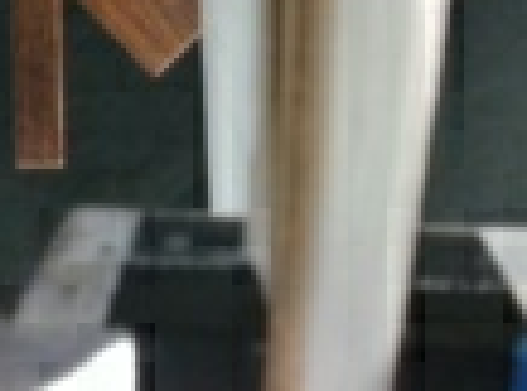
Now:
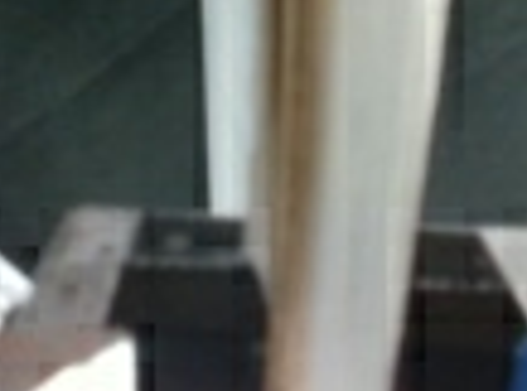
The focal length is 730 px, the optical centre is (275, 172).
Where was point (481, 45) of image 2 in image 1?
[484, 196]
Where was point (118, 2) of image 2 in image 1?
[137, 183]
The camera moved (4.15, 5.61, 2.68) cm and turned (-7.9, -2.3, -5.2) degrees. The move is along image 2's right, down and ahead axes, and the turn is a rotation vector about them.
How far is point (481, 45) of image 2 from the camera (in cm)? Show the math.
Same point in image 1: (484, 196)
Lens distortion: small
Without the rotation = (484, 196) rotated by (7.9, 2.3, 5.2) degrees = (518, 115)
Disparity in y = 115 − 45 = 70 px
Pixels from centre = 115 − 172 = -57 px
Depth = (focal length × move down − pixels from centre × move ahead) ÷ disparity = (730 × 5.61 − (-57) × 2.68) ÷ 70 = (4095.3 − (-152.76)) ÷ 70 = 4248.06 ÷ 70 = 60.7 cm
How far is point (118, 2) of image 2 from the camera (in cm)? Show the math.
Same point in image 1: (137, 183)
Lens distortion: small
Without the rotation = (137, 183) rotated by (7.9, 2.3, 5.2) degrees = (170, 71)
Disparity in y = 71 − 2 = 69 px
Pixels from centre = 71 − 172 = -101 px
Depth = (focal length × move down − pixels from centre × move ahead) ÷ disparity = (730 × 5.61 − (-101) × 2.68) ÷ 69 = (4095.3 − (-270.68)) ÷ 69 = 4365.98 ÷ 69 = 63.3 cm
